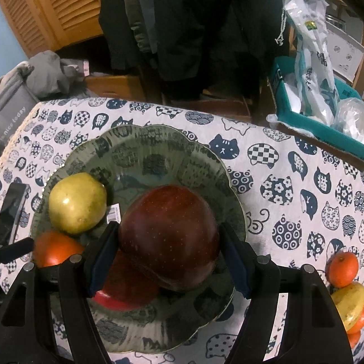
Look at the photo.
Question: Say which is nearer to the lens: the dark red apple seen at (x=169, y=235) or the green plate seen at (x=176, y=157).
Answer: The dark red apple

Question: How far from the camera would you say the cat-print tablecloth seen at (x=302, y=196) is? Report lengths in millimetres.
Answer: Around 168 mm

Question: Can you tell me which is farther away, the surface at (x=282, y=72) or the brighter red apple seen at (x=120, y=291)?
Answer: The surface at (x=282, y=72)

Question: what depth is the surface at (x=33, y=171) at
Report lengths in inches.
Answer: Around 9.7 in

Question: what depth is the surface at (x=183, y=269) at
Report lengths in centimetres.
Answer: Around 8.1 cm

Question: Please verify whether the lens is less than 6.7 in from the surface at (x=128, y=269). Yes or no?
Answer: Yes

